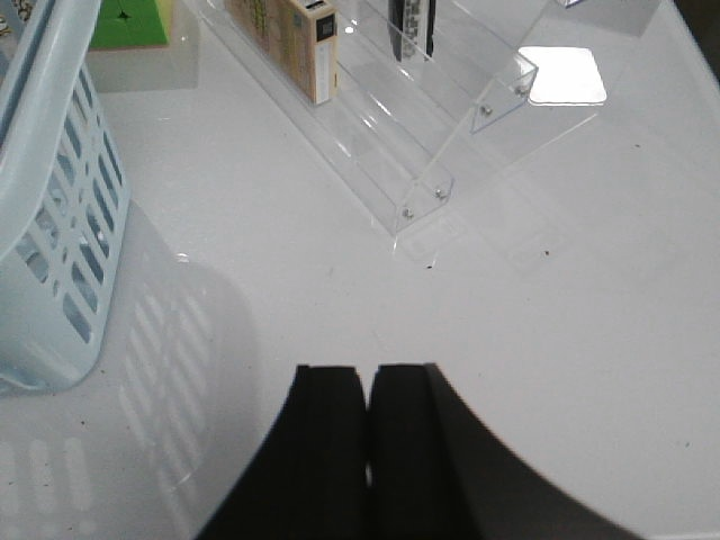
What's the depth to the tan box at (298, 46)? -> 43.8 cm
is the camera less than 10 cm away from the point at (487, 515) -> yes
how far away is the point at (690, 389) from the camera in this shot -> 35.7 cm
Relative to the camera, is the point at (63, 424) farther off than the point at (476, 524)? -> yes
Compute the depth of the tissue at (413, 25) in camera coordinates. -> 37.1 cm
